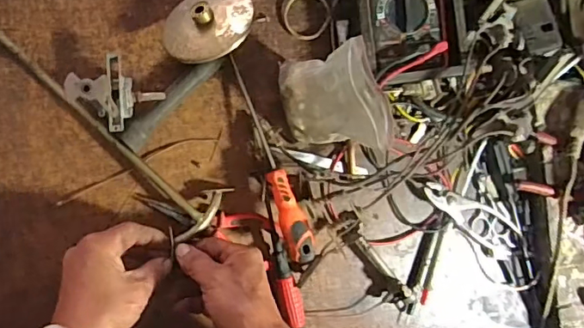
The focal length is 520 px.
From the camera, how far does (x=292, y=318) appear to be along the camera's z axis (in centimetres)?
54.9

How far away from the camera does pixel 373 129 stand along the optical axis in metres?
0.457

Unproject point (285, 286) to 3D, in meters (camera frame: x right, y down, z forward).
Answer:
(-0.011, 0.125, 0.548)

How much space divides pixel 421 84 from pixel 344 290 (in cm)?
24.2

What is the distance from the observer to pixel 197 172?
0.533 m

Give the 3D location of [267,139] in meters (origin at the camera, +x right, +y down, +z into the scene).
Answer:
(-0.027, -0.026, 0.534)

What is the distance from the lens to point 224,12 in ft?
1.592

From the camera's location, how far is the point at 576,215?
62.7cm

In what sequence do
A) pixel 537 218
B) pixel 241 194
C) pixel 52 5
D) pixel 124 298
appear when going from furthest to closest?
pixel 537 218 → pixel 241 194 → pixel 52 5 → pixel 124 298

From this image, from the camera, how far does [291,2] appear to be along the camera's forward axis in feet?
1.807

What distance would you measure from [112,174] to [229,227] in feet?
0.432

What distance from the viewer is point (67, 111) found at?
1.602ft

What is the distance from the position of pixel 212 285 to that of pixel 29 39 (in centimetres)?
29.8

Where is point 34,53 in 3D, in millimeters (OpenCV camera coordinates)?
(-255, -109, 478)

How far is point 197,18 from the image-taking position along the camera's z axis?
0.476 meters

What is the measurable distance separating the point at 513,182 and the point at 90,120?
47.1 cm

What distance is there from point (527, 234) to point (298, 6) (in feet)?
1.239

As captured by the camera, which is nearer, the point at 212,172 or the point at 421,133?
the point at 212,172

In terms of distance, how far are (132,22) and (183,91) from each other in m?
0.091

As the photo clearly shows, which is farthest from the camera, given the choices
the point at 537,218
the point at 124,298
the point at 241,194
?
the point at 537,218

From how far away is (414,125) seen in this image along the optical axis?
0.611 meters

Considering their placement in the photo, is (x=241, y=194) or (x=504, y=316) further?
(x=504, y=316)

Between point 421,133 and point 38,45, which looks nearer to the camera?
point 38,45
